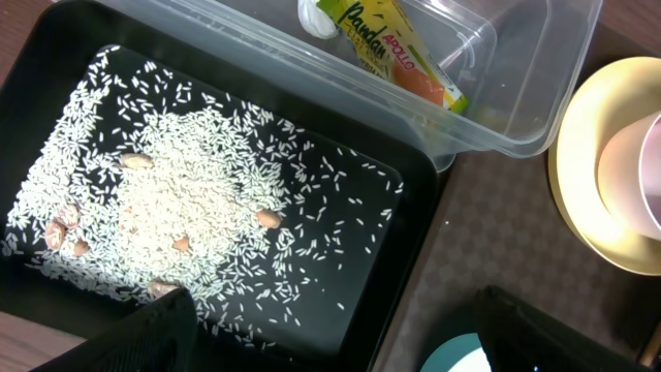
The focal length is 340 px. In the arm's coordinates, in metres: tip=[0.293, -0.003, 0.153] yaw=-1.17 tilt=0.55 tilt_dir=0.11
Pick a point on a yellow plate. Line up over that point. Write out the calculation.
Yellow plate: pixel (616, 98)
Spot straight below the gripper: (294, 245)
Gap right in the image ≈ 0.281 m
Gap up in the image ≈ 0.127 m
Image right, in the arm's axes = (cos(yaw), sin(yaw)) = (cos(-1.17), sin(-1.17)) = (0.390, -0.921)
Image up, in the arm's axes = (-sin(yaw), cos(yaw)) = (0.921, 0.390)
Move = gap right · image right + gap up · image up = 0.281 · (0.390, -0.921) + 0.127 · (0.921, 0.390) = (0.227, -0.209) m
Goal = tip + move = (0.293, -0.003) + (0.227, -0.209) = (0.520, -0.212) m
Distance to move = √(0.227² + (-0.209)²) = 0.309 m
Already lined up (within 0.02 m)? 0.309 ≥ 0.02, so no
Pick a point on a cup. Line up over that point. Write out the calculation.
Cup: pixel (630, 161)
Spot straight below the gripper: (294, 245)
Gap right in the image ≈ 0.252 m
Gap up in the image ≈ 0.066 m
Image right, in the arm's axes = (cos(yaw), sin(yaw)) = (cos(-1.17), sin(-1.17)) = (0.390, -0.921)
Image up, in the arm's axes = (-sin(yaw), cos(yaw)) = (0.921, 0.390)
Move = gap right · image right + gap up · image up = 0.252 · (0.390, -0.921) + 0.066 · (0.921, 0.390) = (0.159, -0.206) m
Goal = tip + move = (0.293, -0.003) + (0.159, -0.206) = (0.452, -0.209) m
Distance to move = √(0.159² + (-0.206)²) = 0.260 m
Already lined up (within 0.02 m)? 0.260 ≥ 0.02, so no
